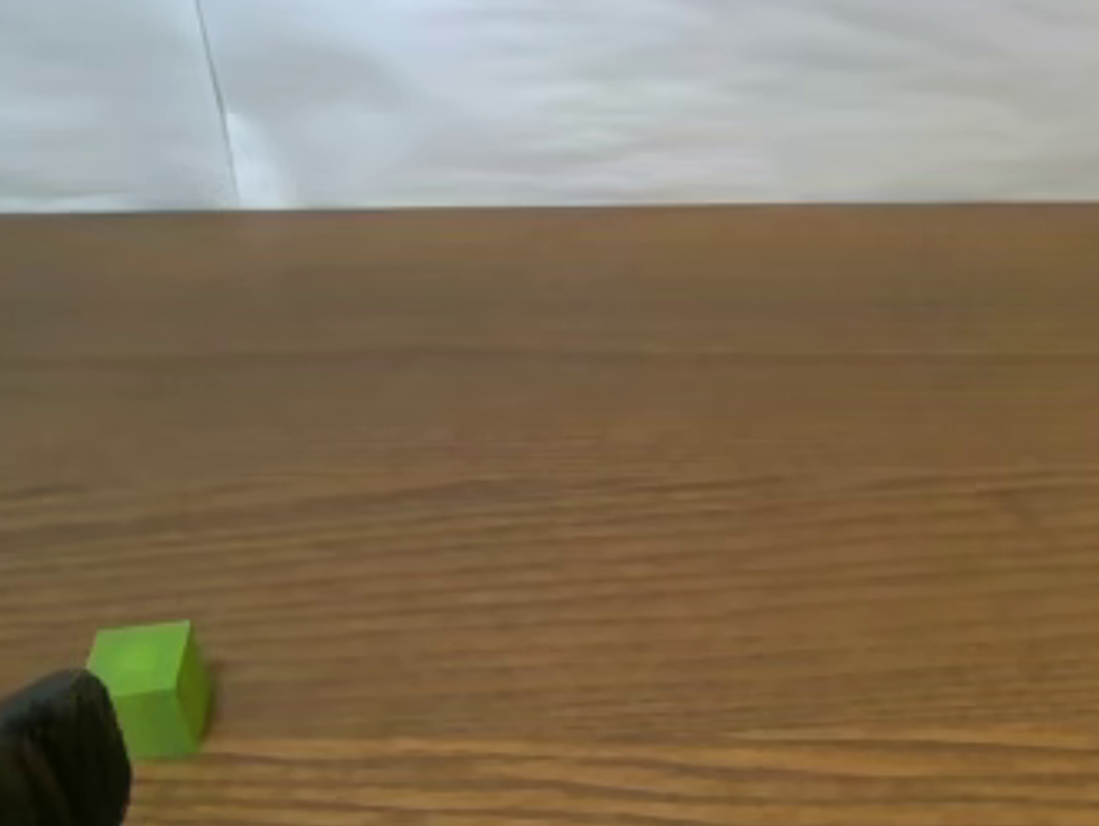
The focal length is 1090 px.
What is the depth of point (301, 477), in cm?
41.2
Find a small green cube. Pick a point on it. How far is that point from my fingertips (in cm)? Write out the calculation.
Where the fingertips would meet: at (662, 727), depth ≈ 9.8 cm
Small green cube: at (148, 664), depth ≈ 29.9 cm
Ahead = object depth - fingertip depth = 29.9 - 9.8 = 20.1 cm
Right of the fingertips ≈ -14.1 cm
Down from the fingertips ≈ 4.3 cm
Straight-line distance = sqrt(ahead^2 + right^2 + down^2) = sqrt(20.1^2 + (-14.1)^2 + 4.3^2) = 24.9 cm
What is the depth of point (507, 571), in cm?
36.9
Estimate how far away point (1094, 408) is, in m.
0.45
